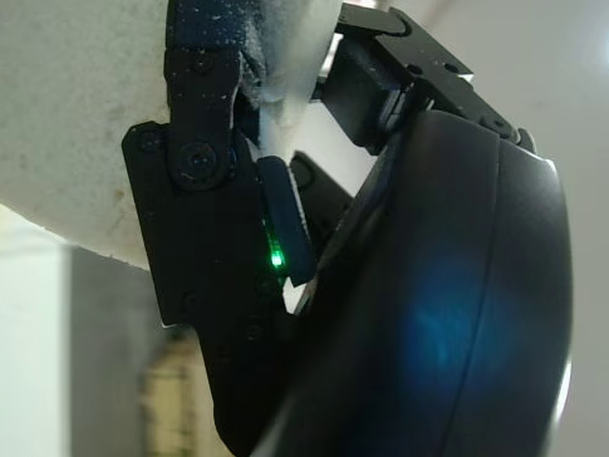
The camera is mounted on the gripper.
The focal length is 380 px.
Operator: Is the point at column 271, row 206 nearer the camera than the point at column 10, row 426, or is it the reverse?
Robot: the point at column 271, row 206
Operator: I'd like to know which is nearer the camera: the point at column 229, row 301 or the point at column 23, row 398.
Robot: the point at column 229, row 301
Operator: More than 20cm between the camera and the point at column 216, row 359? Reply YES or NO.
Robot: NO
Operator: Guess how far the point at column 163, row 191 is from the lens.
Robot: about 7.1cm
